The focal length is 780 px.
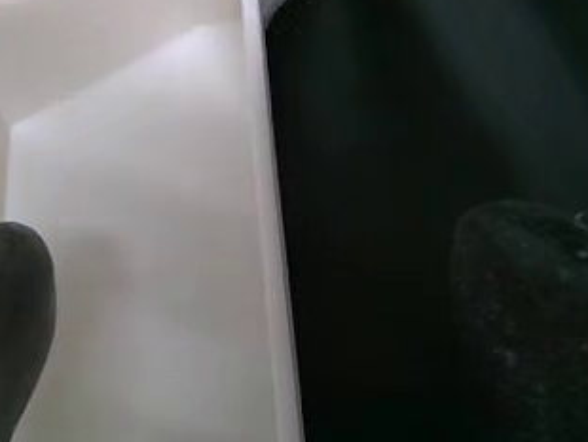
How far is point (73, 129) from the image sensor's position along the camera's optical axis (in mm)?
135

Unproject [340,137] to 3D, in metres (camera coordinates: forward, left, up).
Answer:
(0.137, -0.008, 0.015)

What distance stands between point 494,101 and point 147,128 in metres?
0.06

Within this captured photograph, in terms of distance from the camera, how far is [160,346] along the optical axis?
0.10 meters

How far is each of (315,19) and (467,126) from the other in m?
0.04

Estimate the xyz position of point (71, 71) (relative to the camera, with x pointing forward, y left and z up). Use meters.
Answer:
(0.135, 0.040, 0.027)

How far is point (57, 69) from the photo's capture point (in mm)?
133

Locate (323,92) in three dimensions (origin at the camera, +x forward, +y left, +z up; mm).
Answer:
(142, -5, 24)

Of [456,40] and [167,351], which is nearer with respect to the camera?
[167,351]

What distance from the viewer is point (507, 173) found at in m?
0.13

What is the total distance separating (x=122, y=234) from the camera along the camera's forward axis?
120 mm

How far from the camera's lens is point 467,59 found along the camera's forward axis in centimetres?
13.9

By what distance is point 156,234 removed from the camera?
11.8cm

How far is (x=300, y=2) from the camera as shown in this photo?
15.1 centimetres

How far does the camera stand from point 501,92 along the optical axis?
13.5 centimetres

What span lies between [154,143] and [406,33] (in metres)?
0.05

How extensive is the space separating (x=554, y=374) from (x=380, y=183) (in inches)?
2.19

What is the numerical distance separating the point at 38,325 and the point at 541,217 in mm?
61

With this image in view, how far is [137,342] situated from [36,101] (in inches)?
2.20
